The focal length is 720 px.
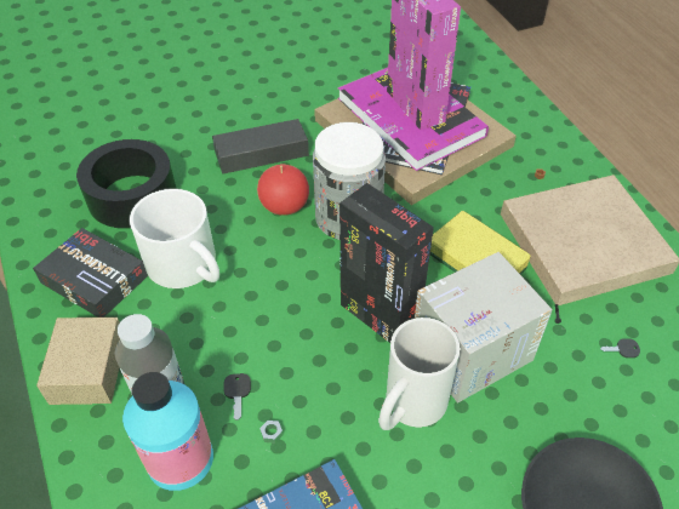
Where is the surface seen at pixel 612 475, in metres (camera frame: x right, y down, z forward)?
(0.265, 0.215, 0.679)

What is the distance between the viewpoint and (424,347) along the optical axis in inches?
28.55

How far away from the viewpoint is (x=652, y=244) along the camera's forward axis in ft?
2.784

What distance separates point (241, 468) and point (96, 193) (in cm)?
38.1

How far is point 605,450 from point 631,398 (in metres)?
0.089

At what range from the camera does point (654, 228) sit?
2.838 feet

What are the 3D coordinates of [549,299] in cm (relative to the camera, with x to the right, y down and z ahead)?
(24.7, 5.3, 82.9)

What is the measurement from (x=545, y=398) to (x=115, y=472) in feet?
1.429

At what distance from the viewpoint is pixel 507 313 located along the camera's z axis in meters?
0.699

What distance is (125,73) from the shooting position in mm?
1108

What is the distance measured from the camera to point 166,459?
63.8cm

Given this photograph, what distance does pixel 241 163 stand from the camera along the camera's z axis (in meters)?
0.961

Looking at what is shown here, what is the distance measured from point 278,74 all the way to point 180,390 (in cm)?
61.7

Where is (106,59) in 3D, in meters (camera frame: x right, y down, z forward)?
(-0.352, -0.294, 1.129)

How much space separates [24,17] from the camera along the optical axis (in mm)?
1201

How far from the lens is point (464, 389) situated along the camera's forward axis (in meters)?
0.727
